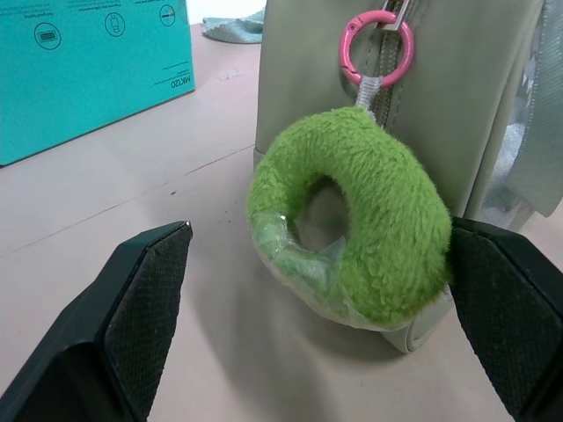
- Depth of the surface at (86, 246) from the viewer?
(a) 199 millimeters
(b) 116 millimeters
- (a)
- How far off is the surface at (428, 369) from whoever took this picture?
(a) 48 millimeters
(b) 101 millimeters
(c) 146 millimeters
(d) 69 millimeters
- (c)
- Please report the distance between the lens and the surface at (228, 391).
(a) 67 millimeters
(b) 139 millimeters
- (b)
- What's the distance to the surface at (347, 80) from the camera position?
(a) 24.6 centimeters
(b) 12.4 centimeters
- (b)
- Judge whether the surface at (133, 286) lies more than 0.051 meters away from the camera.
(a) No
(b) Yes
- (b)
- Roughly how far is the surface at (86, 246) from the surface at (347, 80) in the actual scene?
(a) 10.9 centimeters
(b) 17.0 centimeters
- (b)
